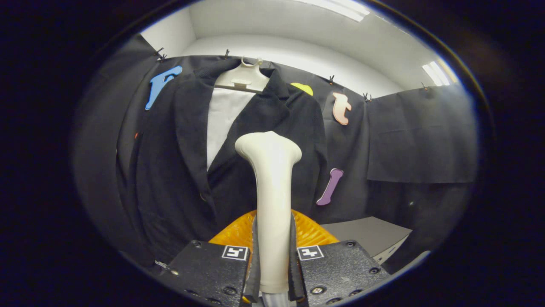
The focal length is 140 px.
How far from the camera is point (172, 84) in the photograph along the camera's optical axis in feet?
0.670

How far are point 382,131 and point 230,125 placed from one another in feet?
3.341

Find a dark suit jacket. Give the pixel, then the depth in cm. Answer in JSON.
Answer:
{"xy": [179, 162], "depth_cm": 18.3}

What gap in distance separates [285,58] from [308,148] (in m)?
0.930

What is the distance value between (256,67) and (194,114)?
0.210 m

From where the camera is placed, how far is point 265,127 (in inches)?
9.07

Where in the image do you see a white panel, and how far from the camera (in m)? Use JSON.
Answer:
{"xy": [223, 115], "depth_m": 0.226}

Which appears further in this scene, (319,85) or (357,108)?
(357,108)

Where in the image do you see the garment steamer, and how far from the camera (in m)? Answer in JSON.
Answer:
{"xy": [273, 191], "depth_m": 0.118}

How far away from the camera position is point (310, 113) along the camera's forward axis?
0.290 metres

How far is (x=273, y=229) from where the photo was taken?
3.89 inches

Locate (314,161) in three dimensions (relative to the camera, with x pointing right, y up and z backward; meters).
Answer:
(0.075, -0.005, -0.266)

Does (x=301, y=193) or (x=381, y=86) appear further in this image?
(x=381, y=86)

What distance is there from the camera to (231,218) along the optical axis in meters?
0.205

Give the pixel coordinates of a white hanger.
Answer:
(242, 79)

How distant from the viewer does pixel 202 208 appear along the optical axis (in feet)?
0.617

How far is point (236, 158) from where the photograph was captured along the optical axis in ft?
0.704

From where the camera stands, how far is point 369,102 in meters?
0.870

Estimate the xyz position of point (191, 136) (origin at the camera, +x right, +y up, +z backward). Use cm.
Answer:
(-13.7, 4.2, -19.4)

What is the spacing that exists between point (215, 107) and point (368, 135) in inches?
41.89

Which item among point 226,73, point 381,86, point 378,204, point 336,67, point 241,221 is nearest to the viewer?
point 241,221

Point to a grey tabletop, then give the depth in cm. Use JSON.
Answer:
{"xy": [368, 232], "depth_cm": 41.0}
